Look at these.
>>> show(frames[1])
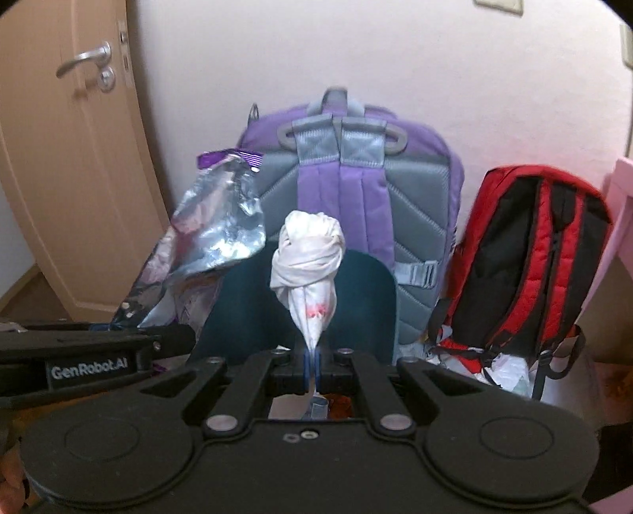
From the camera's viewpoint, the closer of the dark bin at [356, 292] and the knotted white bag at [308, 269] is the knotted white bag.
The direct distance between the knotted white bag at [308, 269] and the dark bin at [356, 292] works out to 7.8 inches.
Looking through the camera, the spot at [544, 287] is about 14.7 inches away.
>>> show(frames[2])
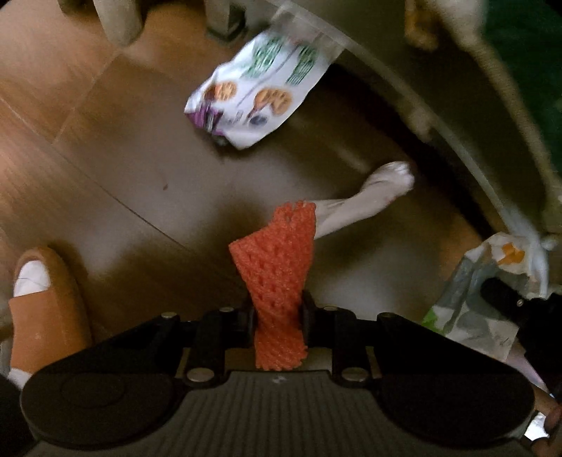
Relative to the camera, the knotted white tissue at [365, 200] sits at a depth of 9.2 inches.
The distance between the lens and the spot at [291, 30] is 8.0 inches.
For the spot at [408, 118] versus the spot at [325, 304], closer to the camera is the spot at [408, 118].
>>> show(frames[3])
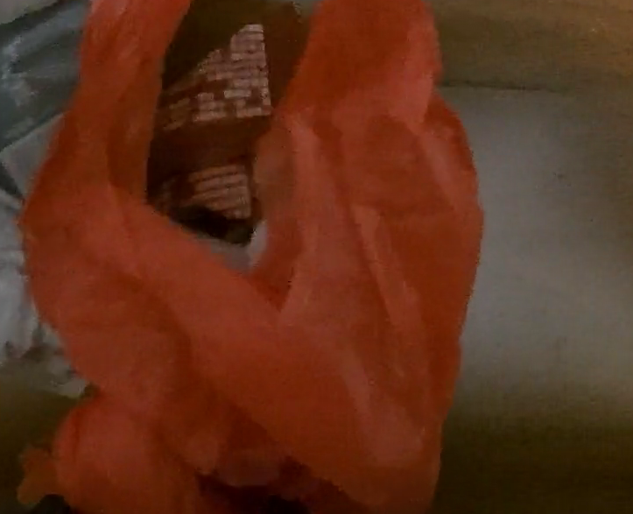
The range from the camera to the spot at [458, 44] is 7.3 inches.
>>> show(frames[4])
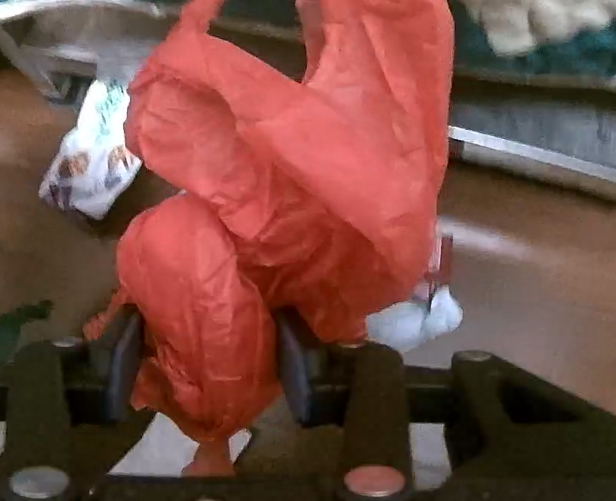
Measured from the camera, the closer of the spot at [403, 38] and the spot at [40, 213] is the spot at [403, 38].
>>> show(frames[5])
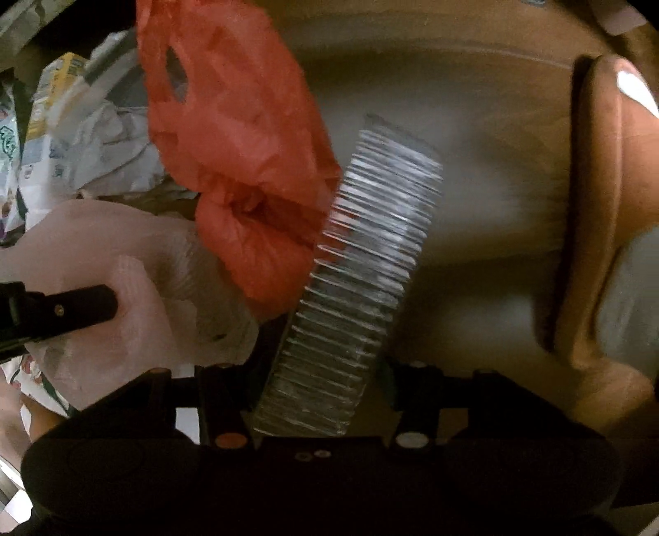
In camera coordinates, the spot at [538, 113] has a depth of 6.7 inches.
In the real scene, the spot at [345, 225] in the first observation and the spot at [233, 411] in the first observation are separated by 12.1 inches, point to point.
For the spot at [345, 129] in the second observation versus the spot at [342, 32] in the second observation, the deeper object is the spot at [345, 129] in the second observation.
